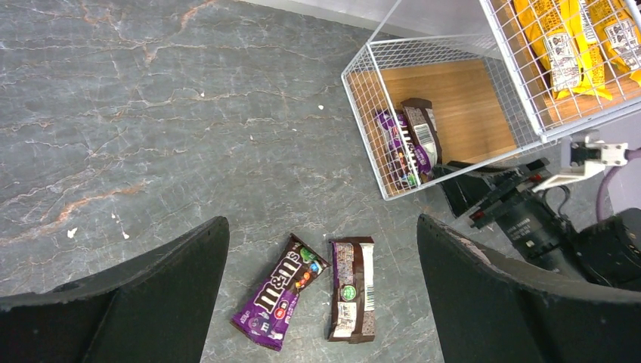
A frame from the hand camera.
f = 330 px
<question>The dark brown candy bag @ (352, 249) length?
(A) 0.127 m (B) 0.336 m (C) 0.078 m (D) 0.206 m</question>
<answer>(A) 0.127 m</answer>
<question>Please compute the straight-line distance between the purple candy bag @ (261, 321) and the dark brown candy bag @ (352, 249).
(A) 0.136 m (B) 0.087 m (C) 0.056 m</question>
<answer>(A) 0.136 m</answer>
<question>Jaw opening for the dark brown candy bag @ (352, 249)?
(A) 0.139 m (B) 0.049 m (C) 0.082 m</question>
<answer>(B) 0.049 m</answer>
